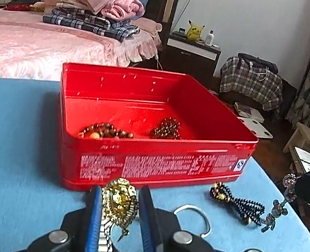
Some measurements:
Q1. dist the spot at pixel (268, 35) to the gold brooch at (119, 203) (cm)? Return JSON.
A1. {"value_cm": 252.9}

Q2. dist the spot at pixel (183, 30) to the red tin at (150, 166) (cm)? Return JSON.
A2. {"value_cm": 224.8}

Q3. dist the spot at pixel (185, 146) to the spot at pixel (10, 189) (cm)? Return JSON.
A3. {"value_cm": 18.5}

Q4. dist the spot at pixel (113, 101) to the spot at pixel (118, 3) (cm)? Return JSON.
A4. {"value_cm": 106.9}

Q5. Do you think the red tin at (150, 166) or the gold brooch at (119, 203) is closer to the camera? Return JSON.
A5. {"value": "gold brooch"}

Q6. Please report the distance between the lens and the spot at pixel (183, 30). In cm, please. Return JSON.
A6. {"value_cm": 224.1}

